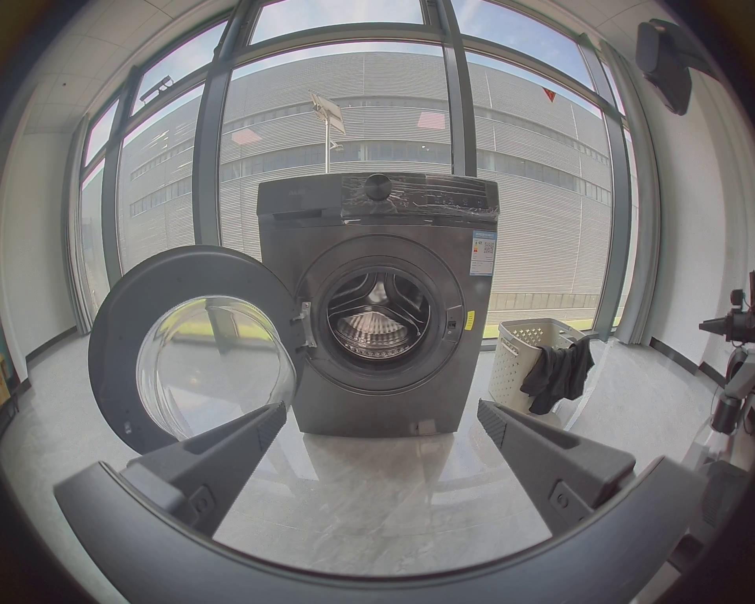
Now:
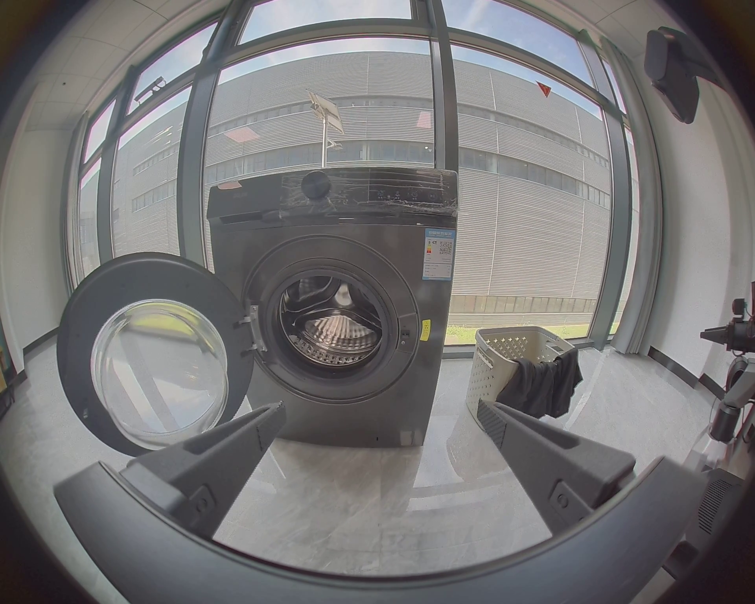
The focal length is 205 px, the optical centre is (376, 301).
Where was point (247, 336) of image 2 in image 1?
[301, 333]
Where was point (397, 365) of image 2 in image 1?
[443, 354]
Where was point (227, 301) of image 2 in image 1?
[285, 297]
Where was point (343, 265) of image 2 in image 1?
[400, 262]
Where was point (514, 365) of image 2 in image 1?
[538, 351]
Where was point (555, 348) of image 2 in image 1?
[568, 337]
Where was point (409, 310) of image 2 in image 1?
[456, 303]
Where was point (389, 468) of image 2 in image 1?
[428, 455]
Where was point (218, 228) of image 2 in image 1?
[270, 224]
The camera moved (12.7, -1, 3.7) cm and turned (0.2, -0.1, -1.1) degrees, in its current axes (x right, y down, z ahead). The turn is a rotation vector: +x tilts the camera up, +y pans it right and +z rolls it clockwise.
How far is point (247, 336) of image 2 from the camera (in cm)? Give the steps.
Match in image 1: (301, 333)
Lens distortion: too large to triangulate
Estimated depth: about 43.7 cm
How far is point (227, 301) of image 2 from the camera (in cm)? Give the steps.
Match in image 1: (285, 297)
Lens distortion: too large to triangulate
Estimated depth: about 38.4 cm
